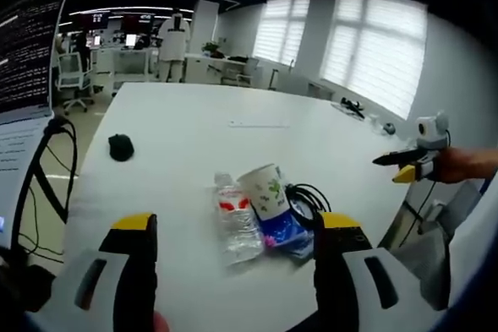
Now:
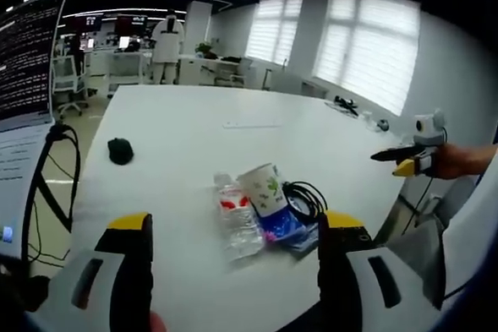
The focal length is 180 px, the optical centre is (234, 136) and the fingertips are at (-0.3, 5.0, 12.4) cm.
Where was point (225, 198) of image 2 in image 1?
[224, 199]
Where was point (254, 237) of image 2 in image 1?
[253, 241]
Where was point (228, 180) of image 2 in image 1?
[229, 180]
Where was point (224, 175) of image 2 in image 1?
[225, 175]
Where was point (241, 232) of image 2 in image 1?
[239, 236]
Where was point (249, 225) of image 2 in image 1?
[248, 229]
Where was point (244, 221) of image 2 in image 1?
[243, 224]
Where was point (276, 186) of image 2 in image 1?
[279, 188]
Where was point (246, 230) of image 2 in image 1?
[245, 233]
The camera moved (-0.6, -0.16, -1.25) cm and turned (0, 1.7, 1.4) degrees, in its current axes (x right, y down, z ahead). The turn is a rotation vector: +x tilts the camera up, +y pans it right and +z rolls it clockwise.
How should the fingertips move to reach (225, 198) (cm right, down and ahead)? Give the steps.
In image 1: (224, 199)
Lens distortion: small
With the camera's turn undone = (224, 199) rotated by (0, -1.7, -1.4) degrees = (220, 199)
Shift in x = 220 - 225 = -5 px, too small to triangulate
Estimated depth: about 28.3 cm
Right of the camera: about -1.5 cm
Down from the camera: about 10.1 cm
Offset = (right, down, depth) - fingertips = (-1.5, 10.1, 28.3) - (-0.3, 5.0, 12.4) = (-1.2, 5.1, 15.9) cm
If I closed now, would that point be between the fingertips? no
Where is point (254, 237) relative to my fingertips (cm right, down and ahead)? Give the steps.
In image 1: (253, 241)
Lens distortion: too large to triangulate
Estimated depth: about 25.4 cm
Right of the camera: about 3.3 cm
Down from the camera: about 16.2 cm
Offset = (right, down, depth) - fingertips = (3.3, 16.2, 25.4) - (-0.3, 5.0, 12.4) = (3.6, 11.2, 13.0) cm
If I closed now, would that point be between the fingertips? no
